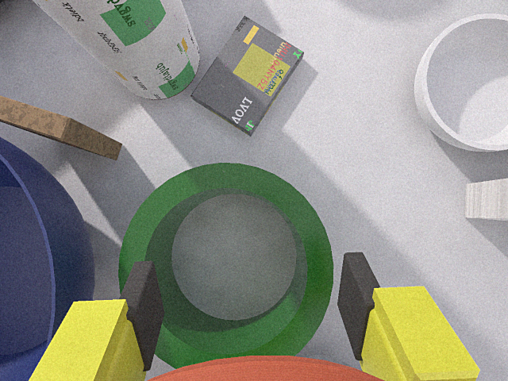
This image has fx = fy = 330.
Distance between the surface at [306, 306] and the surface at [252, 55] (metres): 0.145
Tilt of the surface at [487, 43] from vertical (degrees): 31
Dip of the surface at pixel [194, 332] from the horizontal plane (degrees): 90
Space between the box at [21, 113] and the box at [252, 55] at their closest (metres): 0.052
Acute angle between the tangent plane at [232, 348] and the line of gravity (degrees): 0
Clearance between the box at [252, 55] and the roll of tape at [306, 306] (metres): 0.024
